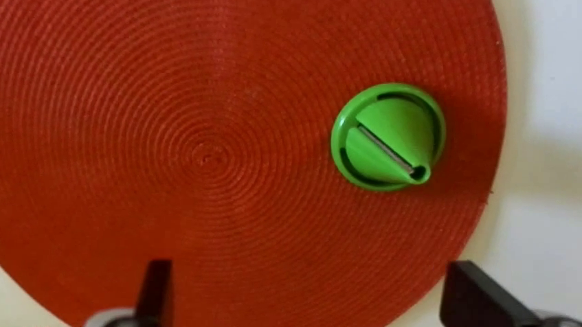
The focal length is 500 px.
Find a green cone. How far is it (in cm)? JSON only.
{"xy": [387, 137], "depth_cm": 28.7}
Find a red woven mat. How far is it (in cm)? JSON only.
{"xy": [187, 229], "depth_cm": 37.0}
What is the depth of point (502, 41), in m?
0.303
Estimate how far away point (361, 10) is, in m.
0.300
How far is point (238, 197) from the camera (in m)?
0.356
